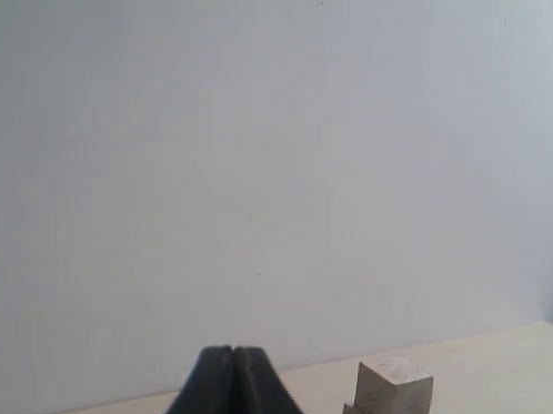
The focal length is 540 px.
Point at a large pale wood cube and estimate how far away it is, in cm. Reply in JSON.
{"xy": [393, 393], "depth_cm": 39.8}
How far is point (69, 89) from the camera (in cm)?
58.7
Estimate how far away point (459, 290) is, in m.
0.946
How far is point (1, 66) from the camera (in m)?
0.555
